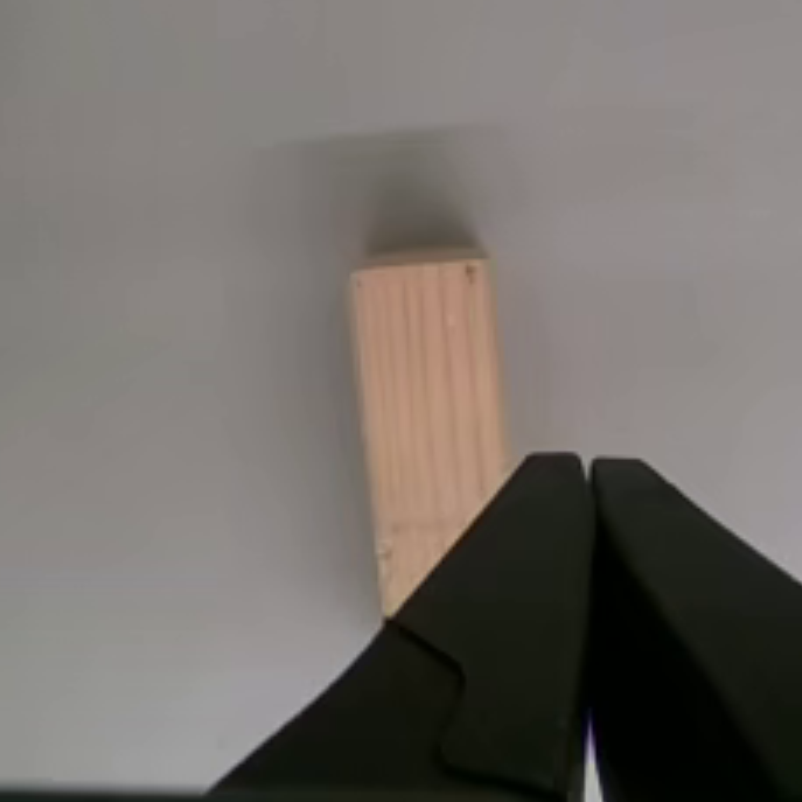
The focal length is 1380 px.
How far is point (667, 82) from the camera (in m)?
0.404
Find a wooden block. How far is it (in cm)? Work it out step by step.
Location: (429, 379)
Opposite edges: (367, 438), (503, 425)
Size in the image = √((503 - 367)² + (438 - 425)²) = 137 px
True size ≈ 3.5 cm
Depth = focal length · true size / size in the image = 1380 · 3.5 / 137 = 35.3 cm
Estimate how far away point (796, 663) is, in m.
0.071
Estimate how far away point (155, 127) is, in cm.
40.2
